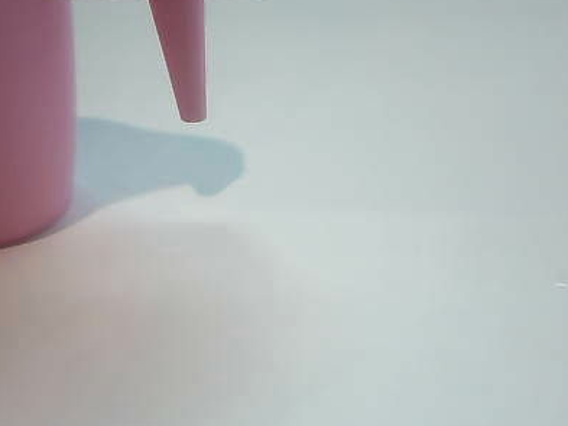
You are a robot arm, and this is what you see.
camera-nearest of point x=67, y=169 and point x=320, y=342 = point x=320, y=342
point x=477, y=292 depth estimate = 29 cm
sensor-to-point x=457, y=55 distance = 48 cm
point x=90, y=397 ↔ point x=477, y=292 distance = 17 cm
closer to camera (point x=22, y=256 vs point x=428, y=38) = point x=22, y=256
